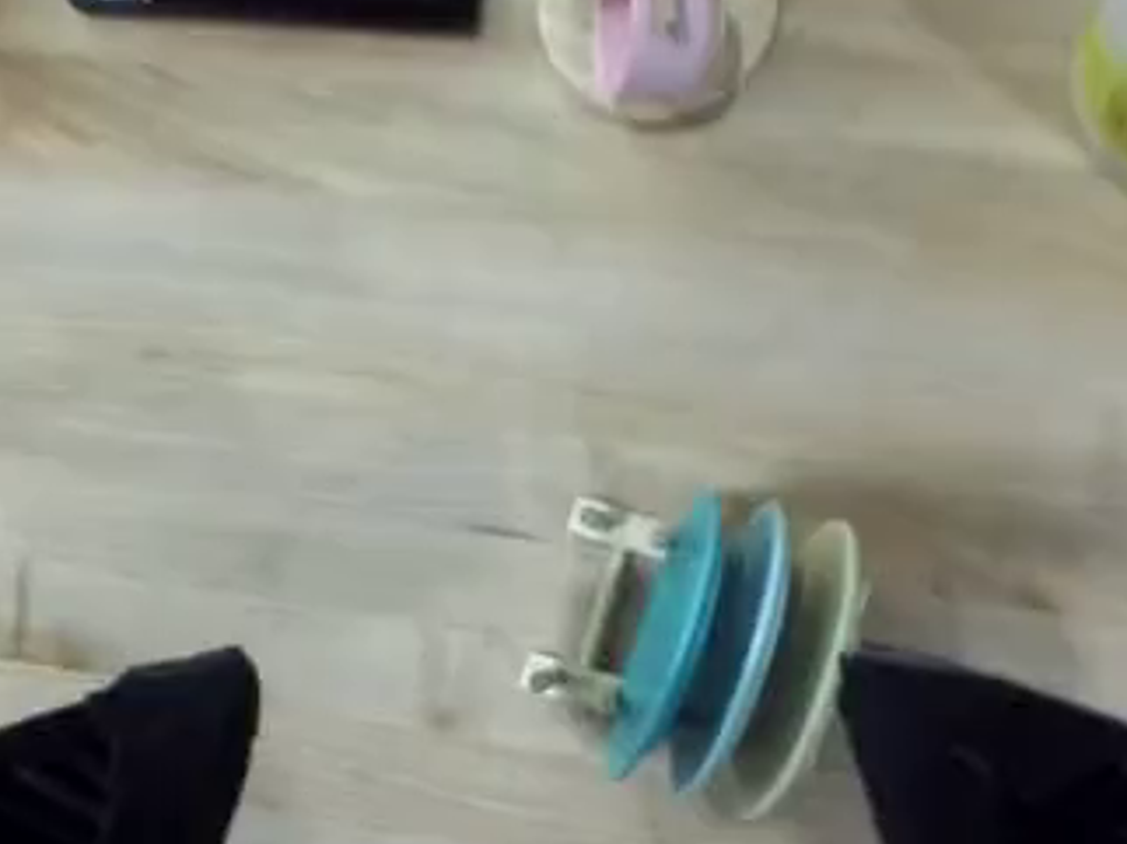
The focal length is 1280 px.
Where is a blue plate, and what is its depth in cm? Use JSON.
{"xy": [684, 590], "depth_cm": 46.5}
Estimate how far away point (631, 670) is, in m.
0.492
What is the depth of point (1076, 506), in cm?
52.4
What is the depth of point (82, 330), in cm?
57.8
